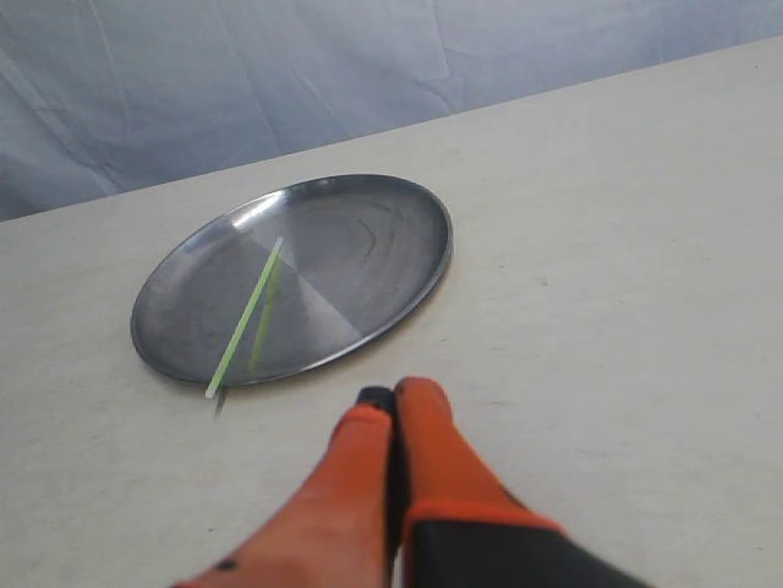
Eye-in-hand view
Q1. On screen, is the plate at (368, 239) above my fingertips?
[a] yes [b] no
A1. a

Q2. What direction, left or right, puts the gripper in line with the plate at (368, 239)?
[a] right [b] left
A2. b

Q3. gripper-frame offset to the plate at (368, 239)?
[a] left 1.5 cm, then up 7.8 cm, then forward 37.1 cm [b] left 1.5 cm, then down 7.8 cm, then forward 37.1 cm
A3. b

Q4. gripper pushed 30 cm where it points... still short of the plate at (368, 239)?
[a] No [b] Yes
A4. b

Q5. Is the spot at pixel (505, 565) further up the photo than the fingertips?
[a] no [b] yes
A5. a

